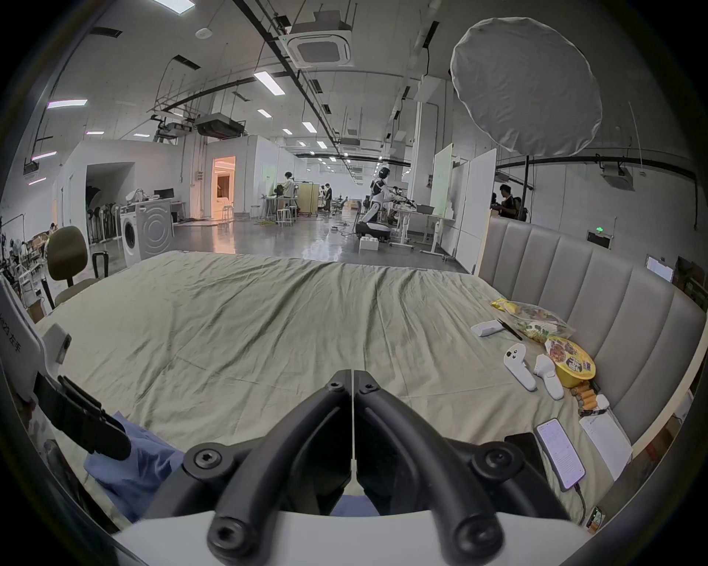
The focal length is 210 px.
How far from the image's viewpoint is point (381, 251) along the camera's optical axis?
363.0 cm

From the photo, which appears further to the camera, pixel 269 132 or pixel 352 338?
pixel 269 132

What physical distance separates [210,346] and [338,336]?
0.992 ft

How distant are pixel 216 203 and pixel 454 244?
24.833 ft

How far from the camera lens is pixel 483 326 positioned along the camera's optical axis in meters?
0.545

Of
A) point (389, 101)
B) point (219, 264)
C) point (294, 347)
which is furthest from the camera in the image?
point (389, 101)

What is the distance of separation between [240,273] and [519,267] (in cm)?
116.3

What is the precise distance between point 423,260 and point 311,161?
5667 mm

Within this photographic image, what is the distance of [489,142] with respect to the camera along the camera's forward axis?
16.629ft

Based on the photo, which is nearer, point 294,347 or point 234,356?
point 234,356

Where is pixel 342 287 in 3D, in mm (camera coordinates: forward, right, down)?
(758, -43, 15)

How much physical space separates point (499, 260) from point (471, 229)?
2.218m

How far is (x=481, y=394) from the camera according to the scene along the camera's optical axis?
1.096 feet

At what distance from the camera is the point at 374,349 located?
457mm

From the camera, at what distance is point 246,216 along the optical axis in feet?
20.599

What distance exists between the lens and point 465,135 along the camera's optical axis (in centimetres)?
501.5

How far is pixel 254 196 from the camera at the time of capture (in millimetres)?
6126

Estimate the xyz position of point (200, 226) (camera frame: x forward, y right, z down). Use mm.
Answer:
(5028, -4585, -1716)

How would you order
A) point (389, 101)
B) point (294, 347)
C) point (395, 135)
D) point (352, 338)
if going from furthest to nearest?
point (395, 135)
point (389, 101)
point (352, 338)
point (294, 347)

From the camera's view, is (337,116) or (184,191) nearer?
(184,191)

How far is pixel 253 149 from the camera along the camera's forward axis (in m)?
5.544

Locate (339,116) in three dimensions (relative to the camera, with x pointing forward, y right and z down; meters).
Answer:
(6.009, -0.533, -6.037)

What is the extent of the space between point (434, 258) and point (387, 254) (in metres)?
0.871
